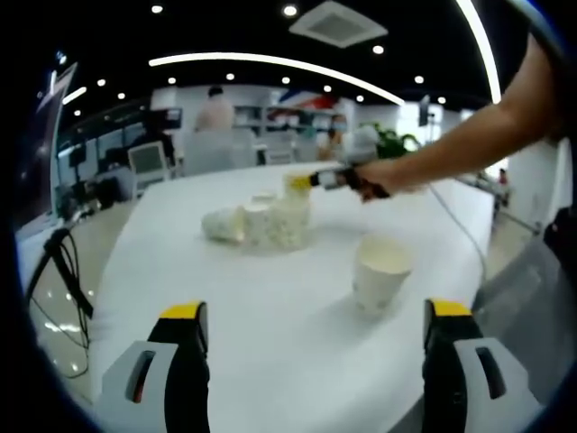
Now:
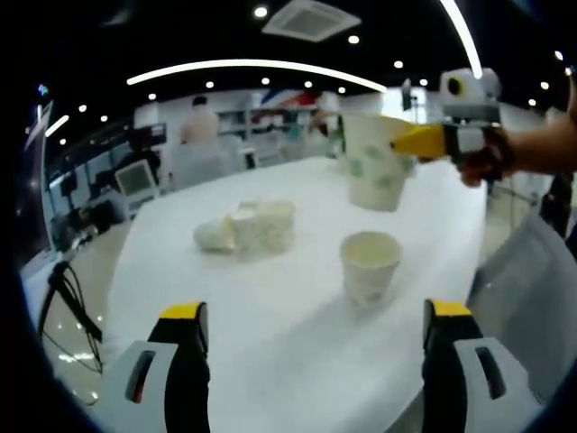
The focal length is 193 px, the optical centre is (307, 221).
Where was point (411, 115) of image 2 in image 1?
[426, 132]
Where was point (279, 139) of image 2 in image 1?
[292, 139]
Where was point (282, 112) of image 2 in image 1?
[298, 113]
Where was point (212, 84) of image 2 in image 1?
[232, 76]
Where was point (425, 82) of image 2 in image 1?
[444, 100]
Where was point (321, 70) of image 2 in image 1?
[342, 76]
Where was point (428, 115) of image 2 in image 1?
[443, 133]
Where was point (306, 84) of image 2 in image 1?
[325, 88]
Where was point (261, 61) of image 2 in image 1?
[284, 60]
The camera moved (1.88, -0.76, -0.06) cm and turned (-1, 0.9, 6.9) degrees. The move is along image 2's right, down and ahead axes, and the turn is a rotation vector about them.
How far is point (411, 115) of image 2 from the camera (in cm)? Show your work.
In image 1: (426, 132)
Lens distortion: too large to triangulate
Depth ≈ 405.5 cm
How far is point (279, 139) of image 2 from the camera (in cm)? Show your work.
In image 1: (292, 139)
Lens distortion: too large to triangulate
Depth ≈ 335.7 cm
